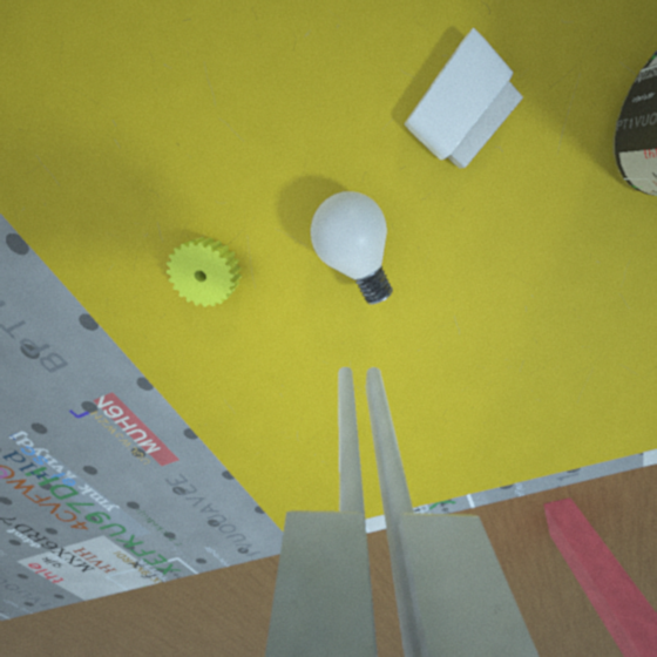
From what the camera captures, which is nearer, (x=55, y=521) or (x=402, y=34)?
(x=402, y=34)

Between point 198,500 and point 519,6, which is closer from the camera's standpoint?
point 519,6

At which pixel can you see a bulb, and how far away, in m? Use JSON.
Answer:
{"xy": [353, 242], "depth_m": 0.132}

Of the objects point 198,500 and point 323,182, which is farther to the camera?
point 198,500

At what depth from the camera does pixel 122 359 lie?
21.0cm

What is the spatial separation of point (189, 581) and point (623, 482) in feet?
8.04

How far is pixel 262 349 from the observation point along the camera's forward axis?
7.97 inches

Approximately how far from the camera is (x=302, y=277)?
17.9cm

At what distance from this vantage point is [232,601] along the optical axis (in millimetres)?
1943

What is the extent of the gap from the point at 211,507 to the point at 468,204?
336 mm

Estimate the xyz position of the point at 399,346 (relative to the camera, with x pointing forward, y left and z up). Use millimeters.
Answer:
(200, -49, -12)

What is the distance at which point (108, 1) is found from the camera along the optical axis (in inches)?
4.91

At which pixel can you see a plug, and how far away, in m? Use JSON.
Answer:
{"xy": [465, 102], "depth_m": 0.130}

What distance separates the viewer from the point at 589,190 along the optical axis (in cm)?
15.5

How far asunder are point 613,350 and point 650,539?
2.31m

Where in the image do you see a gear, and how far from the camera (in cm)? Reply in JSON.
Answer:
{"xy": [210, 264], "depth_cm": 16.0}

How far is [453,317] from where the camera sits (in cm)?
18.9

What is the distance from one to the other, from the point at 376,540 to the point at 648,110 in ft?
6.33

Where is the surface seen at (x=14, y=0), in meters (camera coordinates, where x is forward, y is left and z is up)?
(0.125, 0.135, 0.141)

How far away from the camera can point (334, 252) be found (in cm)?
13.6
